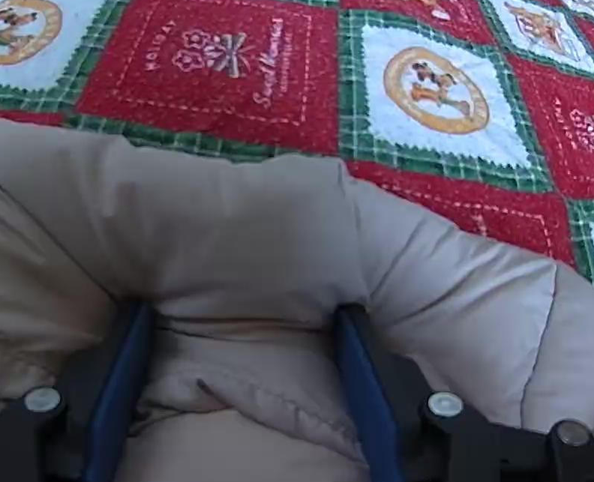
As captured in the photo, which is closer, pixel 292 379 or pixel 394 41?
pixel 292 379

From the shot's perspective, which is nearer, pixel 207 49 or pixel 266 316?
pixel 266 316

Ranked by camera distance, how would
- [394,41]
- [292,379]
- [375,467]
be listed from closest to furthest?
[375,467], [292,379], [394,41]

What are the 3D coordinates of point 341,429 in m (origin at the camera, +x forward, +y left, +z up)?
(0.099, -0.011, -0.043)

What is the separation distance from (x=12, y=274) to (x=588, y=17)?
1.337 feet

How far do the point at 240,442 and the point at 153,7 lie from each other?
0.579 ft

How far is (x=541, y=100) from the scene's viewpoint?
0.200 m

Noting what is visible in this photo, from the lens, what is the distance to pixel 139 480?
87mm

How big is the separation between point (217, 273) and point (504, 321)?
70mm

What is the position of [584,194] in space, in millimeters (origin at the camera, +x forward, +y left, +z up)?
(171, -126, 17)

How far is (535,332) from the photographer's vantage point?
10.3cm

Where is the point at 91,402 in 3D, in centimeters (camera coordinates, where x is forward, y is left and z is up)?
(7.4, 3.6, -3.0)

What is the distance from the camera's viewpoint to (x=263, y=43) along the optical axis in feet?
0.580

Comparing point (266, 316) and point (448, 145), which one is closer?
point (266, 316)

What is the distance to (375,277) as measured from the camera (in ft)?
0.360

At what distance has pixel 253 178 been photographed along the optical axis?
105mm

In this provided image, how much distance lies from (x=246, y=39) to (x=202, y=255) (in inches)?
4.49

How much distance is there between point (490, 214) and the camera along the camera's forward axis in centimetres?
15.4

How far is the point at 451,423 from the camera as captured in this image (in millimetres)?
74

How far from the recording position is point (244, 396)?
10.1 cm

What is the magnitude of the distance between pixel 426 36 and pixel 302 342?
16.9cm

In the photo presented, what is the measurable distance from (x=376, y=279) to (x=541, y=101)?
0.158 meters

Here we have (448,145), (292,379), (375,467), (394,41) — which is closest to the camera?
(375,467)
